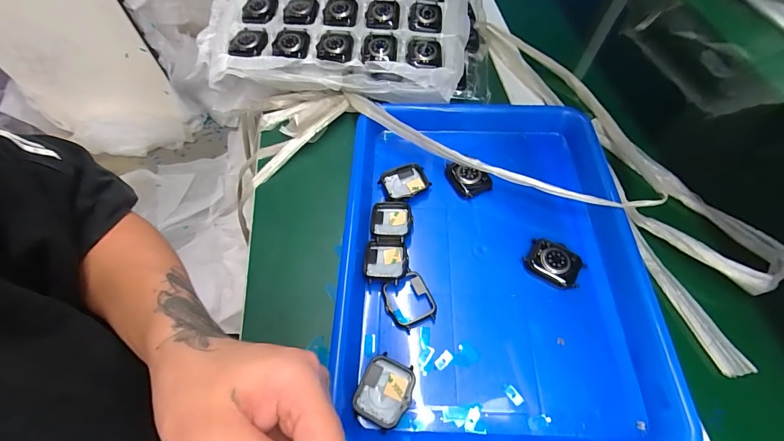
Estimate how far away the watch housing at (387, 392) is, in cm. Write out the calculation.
Endpoints: (399, 363), (370, 422)
Real size ≈ 5.0 cm
Size in pixels = √((399 − 370)² + (422 − 363)²) = 66 px
Focal length ≈ 360 px
Depth = focal length × real size ÷ size in pixels = 360 × 5.0 ÷ 66 = 27.3 cm
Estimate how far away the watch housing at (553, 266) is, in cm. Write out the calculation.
Endpoints: (523, 258), (576, 285)
Real size ≈ 5.3 cm
Size in pixels = √((576 − 523)² + (285 − 258)²) = 59 px
Depth = focal length × real size ÷ size in pixels = 360 × 5.3 ÷ 59 = 32.3 cm
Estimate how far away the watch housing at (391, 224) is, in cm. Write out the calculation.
Endpoints: (370, 222), (412, 222)
Real size ≈ 4.0 cm
Size in pixels = 412 − 370 = 42 px
Depth = focal length × real size ÷ size in pixels = 360 × 4.0 ÷ 42 = 34.3 cm
